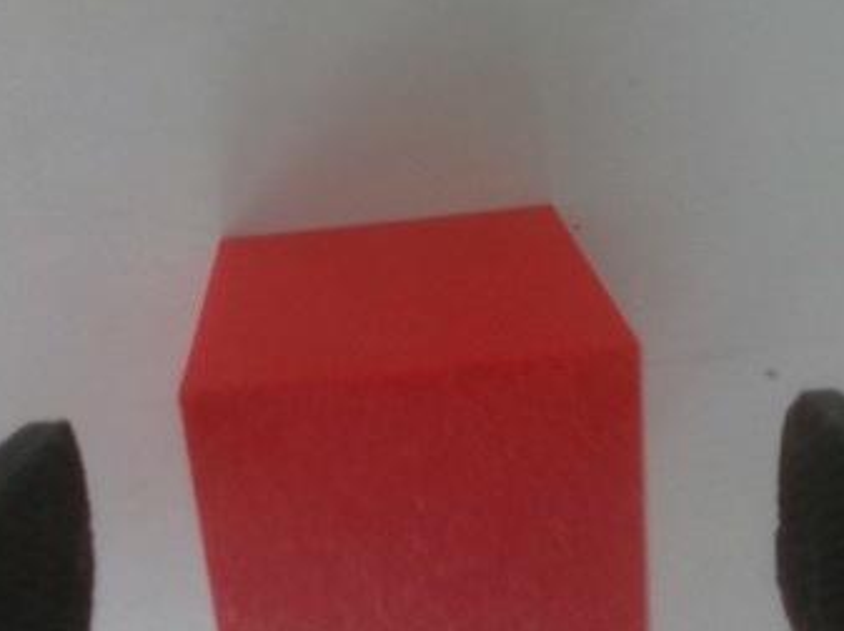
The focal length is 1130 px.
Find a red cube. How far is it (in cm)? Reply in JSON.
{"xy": [411, 389], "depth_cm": 12.0}
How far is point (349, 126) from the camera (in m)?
0.162
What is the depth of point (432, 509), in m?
0.123
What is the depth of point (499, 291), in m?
0.140
